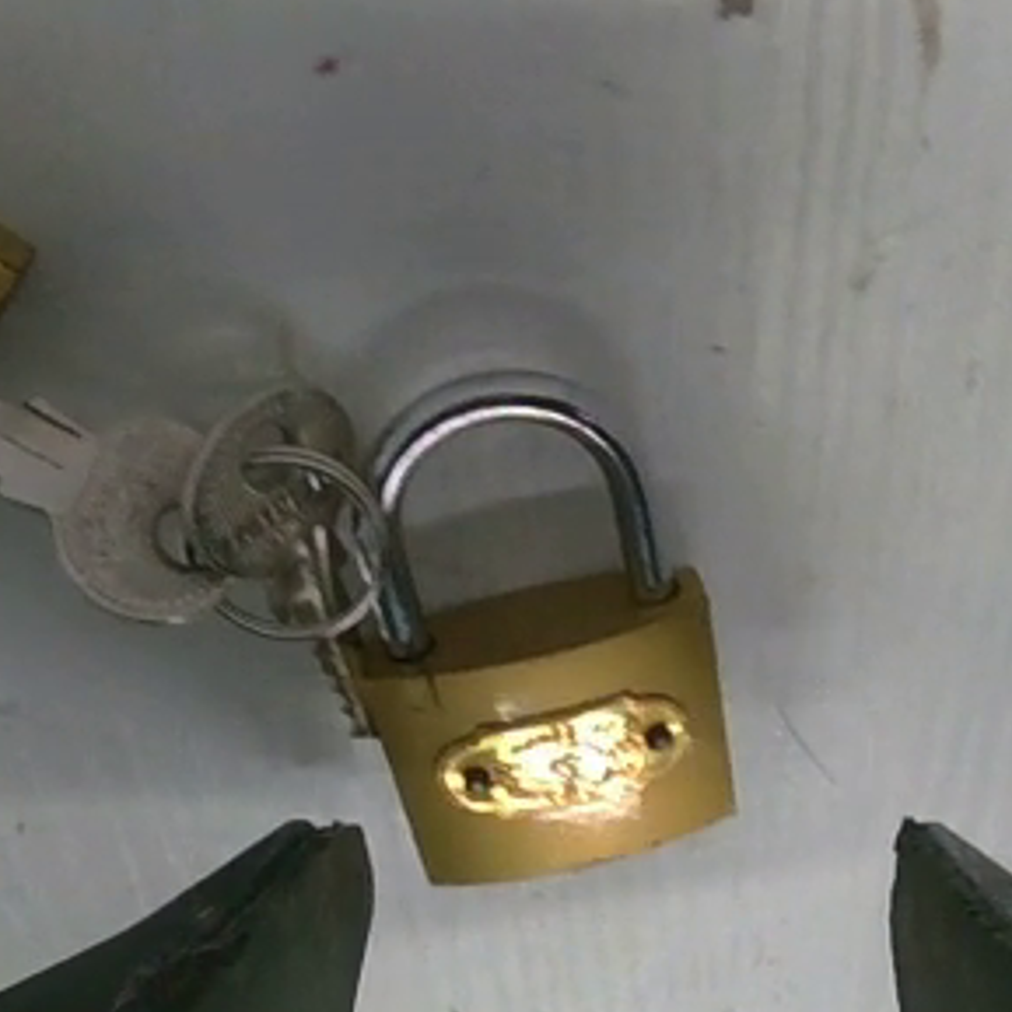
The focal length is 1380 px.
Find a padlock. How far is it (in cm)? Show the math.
Position in the image: (544, 719)
Opposite edges: (446, 388), (603, 860)
Size in pixels = √((603 − 446)² + (860 − 388)²) = 497 px
True size ≈ 5.4 cm
Depth = focal length × true size ÷ size in pixels = 1380 × 5.4 ÷ 497 = 15.0 cm
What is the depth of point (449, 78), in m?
0.117
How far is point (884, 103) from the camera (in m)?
0.125
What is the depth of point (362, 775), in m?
0.159
